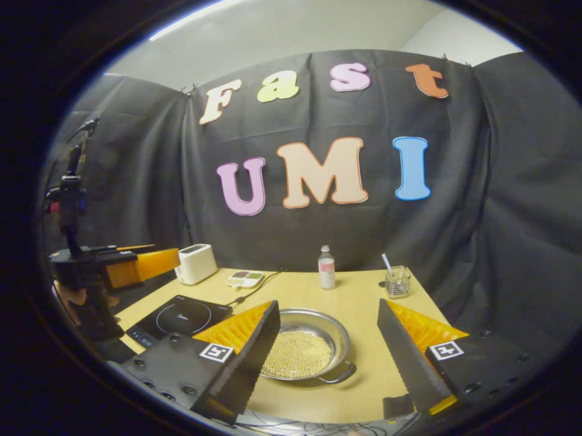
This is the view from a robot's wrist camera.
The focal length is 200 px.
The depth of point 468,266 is 62.5 cm.
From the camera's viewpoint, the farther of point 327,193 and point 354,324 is point 327,193.
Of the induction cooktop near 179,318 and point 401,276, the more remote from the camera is point 401,276.
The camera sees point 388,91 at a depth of 65.2 cm.
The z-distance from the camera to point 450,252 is 67.7 cm.
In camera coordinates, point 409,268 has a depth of 75.2 cm.
